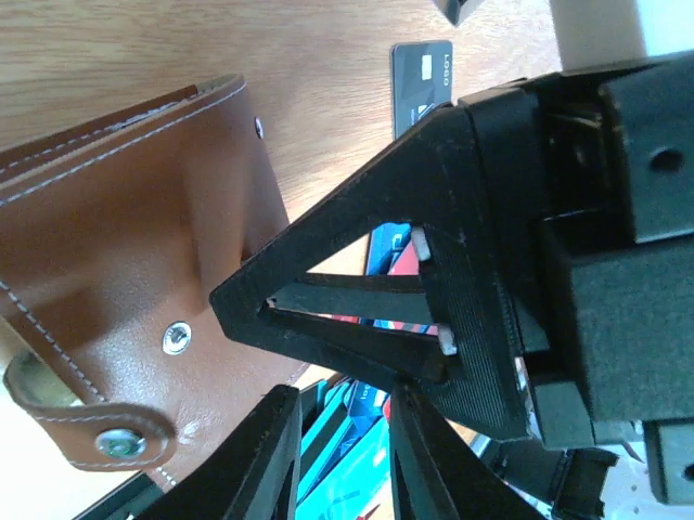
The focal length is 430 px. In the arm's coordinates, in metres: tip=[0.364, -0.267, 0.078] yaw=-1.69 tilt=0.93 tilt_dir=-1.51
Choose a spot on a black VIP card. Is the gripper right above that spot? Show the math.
Black VIP card: at (420, 65)
Where the gripper would land: (207, 337)
Gap right in the picture ≈ 0.131 m
Gap up in the picture ≈ 0.087 m
Picture right, in the arm's axes = (cos(yaw), sin(yaw)) = (cos(-1.69), sin(-1.69)) = (-0.119, -0.993)
Picture up, in the arm's axes = (-sin(yaw), cos(yaw)) = (0.993, -0.119)
Move = gap right · picture right + gap up · picture up = 0.131 · (-0.119, -0.993) + 0.087 · (0.993, -0.119) = (0.071, -0.140) m
Goal = tip + move = (0.364, -0.267) + (0.071, -0.140) = (0.435, -0.407) m
Length of the move = √(0.071² + (-0.140)²) = 0.157 m
Lined up (within 0.02 m)? 0.157 ≥ 0.02, so no
